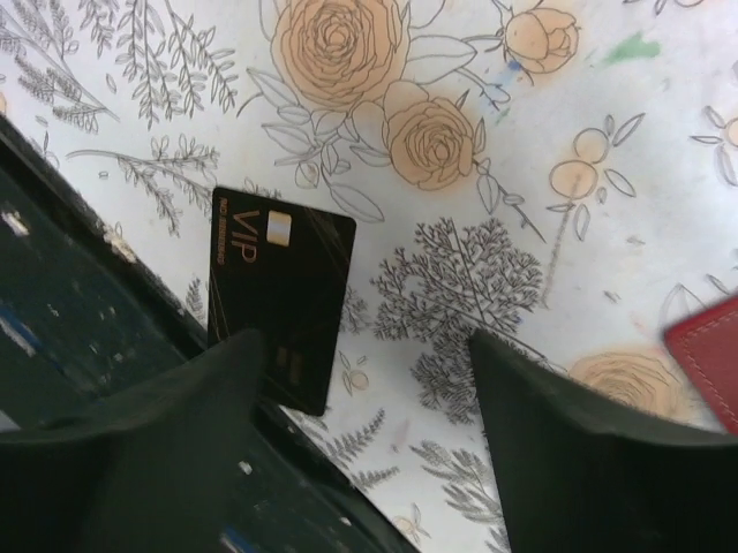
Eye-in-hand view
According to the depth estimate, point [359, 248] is 6.1 inches from the camera.
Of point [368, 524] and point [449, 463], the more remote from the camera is point [368, 524].
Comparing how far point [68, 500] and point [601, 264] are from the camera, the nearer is point [68, 500].
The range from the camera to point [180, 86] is 5.9 inches.
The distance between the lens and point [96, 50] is 6.0 inches.
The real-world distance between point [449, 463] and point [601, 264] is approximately 3.8 inches.
